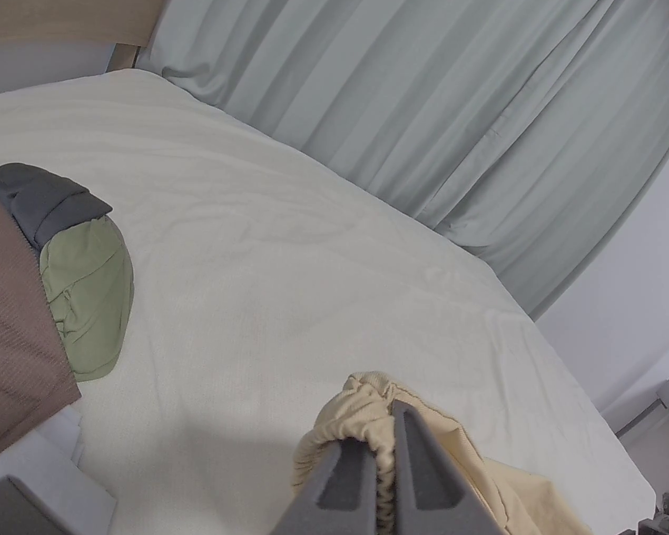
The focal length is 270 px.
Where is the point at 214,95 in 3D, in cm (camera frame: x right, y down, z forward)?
(-47.3, -63.9, 90.3)

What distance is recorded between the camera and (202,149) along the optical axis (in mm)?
568

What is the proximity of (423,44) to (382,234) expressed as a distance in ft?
2.58

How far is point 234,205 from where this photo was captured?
469 millimetres

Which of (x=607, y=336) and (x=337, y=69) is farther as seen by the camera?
(x=607, y=336)

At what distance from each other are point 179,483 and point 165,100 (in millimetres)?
897

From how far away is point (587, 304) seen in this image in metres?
1.41

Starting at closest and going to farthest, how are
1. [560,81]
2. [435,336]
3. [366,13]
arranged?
1. [435,336]
2. [366,13]
3. [560,81]

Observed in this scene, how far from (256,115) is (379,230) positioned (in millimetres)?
682

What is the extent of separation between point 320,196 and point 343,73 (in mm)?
552

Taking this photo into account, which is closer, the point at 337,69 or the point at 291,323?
the point at 291,323

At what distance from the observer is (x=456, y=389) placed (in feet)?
1.27

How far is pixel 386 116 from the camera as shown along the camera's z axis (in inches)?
39.59

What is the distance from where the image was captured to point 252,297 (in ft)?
1.09

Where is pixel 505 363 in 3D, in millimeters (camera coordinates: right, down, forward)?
(404, 235, 554)

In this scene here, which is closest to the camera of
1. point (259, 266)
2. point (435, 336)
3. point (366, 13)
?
point (259, 266)

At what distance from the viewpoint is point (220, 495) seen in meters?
0.16

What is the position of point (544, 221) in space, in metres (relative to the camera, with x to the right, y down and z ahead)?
(1.225, -0.272, 1.304)

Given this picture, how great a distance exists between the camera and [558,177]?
1.12m

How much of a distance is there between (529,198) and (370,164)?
0.90 meters

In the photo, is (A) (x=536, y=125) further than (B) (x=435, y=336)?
Yes

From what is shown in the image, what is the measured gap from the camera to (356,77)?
0.92m

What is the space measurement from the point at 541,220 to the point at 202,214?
167.2cm
